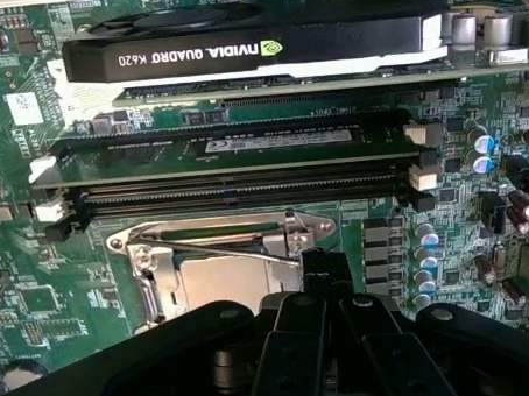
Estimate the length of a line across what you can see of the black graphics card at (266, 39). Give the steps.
Real size ≈ 8.7 cm
Edges: (64, 57), (440, 25)
Size in pixels = √((440 − 64)² + (57 − 25)²) = 377 px
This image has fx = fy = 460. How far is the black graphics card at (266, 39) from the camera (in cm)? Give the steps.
Depth = focal length × real size ÷ size in pixels = 460 × 8.7 ÷ 377 = 10.6 cm
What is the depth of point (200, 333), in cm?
9.2
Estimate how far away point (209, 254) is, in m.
0.20
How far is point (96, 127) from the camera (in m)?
0.18
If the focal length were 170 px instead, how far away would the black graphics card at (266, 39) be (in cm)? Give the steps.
Depth = focal length × real size ÷ size in pixels = 170 × 8.7 ÷ 377 = 3.9 cm
